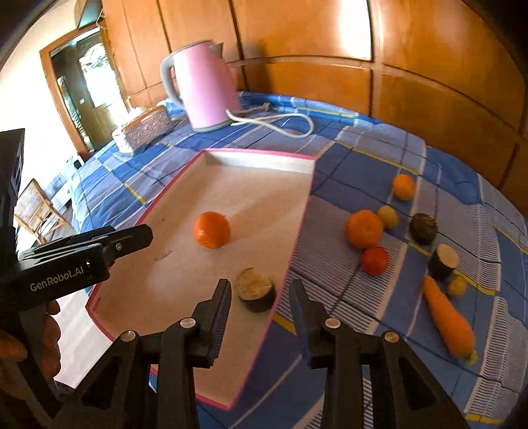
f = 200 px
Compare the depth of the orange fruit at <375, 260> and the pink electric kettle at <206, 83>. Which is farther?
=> the pink electric kettle
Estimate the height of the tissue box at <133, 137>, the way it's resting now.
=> 77 millimetres
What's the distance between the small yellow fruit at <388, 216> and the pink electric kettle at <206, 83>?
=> 464 millimetres
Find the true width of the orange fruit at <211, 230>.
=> 39 millimetres
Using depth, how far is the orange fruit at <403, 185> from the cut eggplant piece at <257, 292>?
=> 239 millimetres
